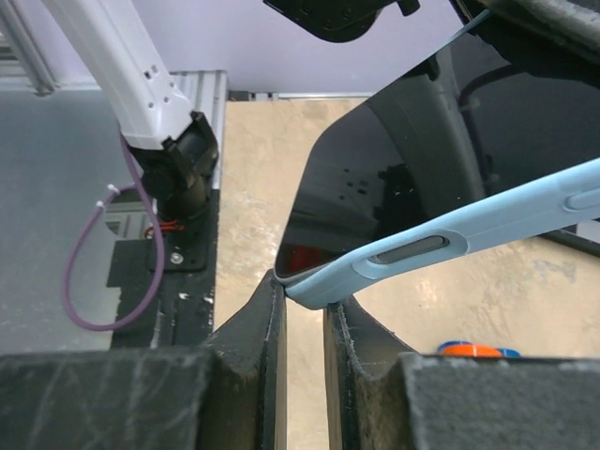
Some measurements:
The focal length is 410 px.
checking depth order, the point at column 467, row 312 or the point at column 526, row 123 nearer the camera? the point at column 526, row 123
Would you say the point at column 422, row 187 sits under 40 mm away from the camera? nope
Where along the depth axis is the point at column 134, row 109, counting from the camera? 389 mm
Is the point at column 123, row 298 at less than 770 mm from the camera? yep
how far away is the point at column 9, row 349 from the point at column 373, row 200 499 mm
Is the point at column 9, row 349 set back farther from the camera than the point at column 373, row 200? yep
